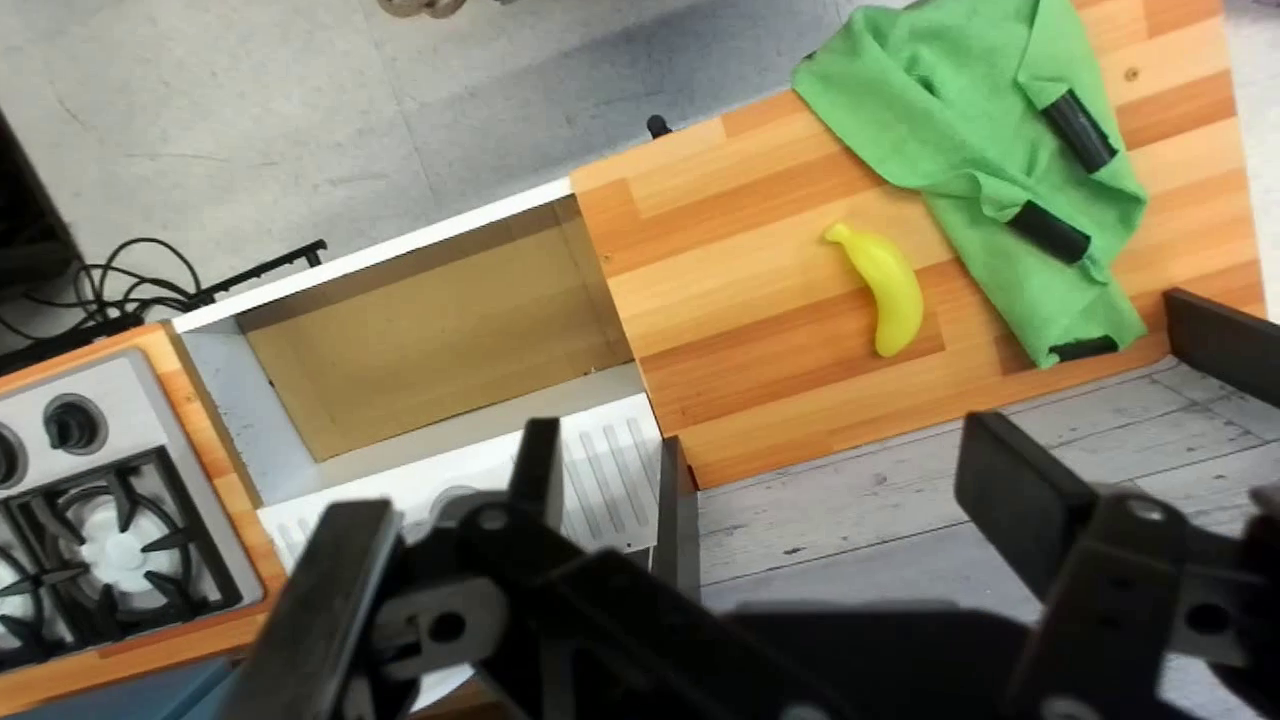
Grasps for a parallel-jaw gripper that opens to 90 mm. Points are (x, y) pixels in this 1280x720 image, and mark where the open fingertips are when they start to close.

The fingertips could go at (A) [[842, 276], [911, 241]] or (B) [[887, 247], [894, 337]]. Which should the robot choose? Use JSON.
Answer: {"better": "A", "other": "too_narrow"}

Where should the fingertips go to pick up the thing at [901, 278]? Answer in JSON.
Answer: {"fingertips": [[852, 294], [923, 260]]}

